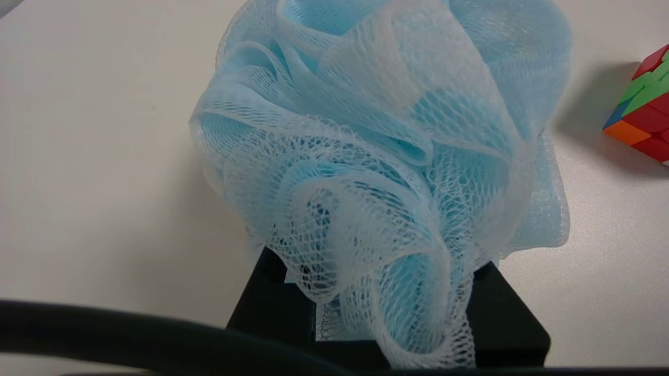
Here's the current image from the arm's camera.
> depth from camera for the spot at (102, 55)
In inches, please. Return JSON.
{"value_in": 10.4}
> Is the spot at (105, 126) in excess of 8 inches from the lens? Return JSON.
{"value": true}
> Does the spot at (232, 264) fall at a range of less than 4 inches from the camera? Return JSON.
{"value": false}
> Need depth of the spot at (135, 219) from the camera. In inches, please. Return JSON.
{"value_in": 9.3}
